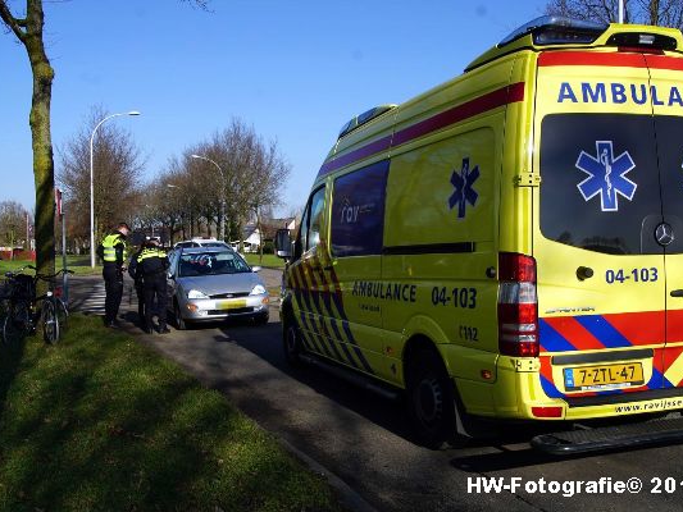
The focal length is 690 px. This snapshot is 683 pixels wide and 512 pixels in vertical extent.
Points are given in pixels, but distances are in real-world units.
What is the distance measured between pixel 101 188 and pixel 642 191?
44463 mm

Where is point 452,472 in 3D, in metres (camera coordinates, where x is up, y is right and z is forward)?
(-1.52, 0.78, 4.82)

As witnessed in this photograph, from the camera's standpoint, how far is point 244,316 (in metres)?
12.6

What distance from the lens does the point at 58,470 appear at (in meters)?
4.55

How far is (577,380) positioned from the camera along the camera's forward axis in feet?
13.9

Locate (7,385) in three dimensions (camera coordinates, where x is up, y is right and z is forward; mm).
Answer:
(-1364, -3508, 7156)

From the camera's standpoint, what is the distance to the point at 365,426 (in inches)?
239

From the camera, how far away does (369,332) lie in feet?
20.5

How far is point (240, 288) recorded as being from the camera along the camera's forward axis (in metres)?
12.6

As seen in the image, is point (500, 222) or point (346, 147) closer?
point (500, 222)

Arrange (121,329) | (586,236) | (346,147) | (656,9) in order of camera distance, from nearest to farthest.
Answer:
(586,236) < (346,147) < (121,329) < (656,9)

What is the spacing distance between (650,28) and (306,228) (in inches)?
184

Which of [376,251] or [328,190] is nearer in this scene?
[376,251]

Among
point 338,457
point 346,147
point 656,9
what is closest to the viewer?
point 338,457

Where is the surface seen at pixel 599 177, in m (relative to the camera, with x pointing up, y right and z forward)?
(0.50, 1.62, 4.34)

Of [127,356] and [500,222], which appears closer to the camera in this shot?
[500,222]

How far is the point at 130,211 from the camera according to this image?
48223 mm

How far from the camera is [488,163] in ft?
14.7

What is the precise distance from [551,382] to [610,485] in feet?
3.07

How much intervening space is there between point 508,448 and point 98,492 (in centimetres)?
299

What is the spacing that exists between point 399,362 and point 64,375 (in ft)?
13.3

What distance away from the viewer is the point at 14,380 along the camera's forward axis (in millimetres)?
7366

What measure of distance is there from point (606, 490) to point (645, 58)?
283 centimetres
